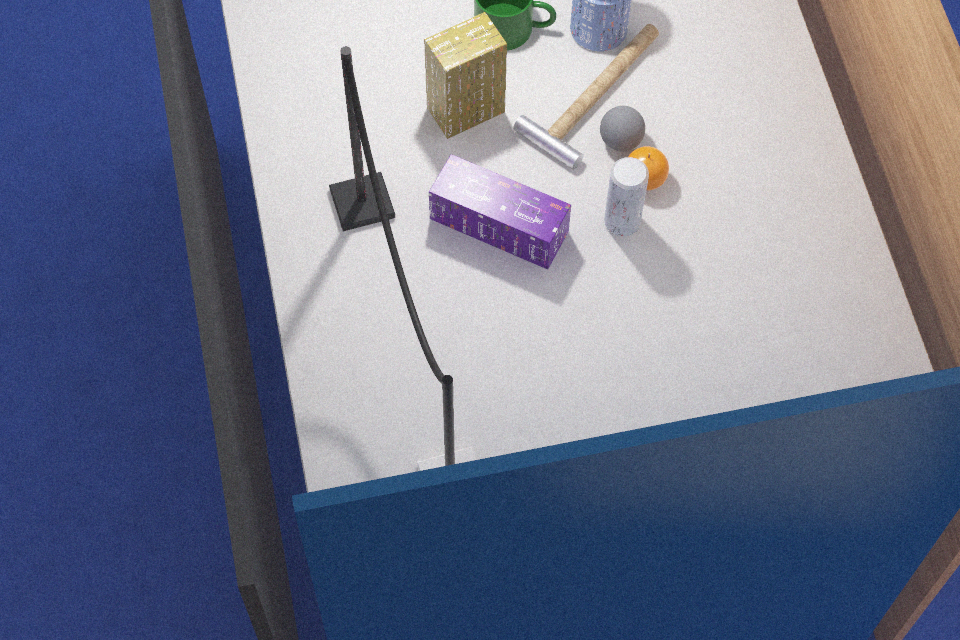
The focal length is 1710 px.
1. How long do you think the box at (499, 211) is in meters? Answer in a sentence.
My estimate is 0.20 m.
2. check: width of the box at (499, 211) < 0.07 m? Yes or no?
No.
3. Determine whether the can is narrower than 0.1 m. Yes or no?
Yes.
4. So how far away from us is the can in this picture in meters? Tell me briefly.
Looks like 2.35 m.
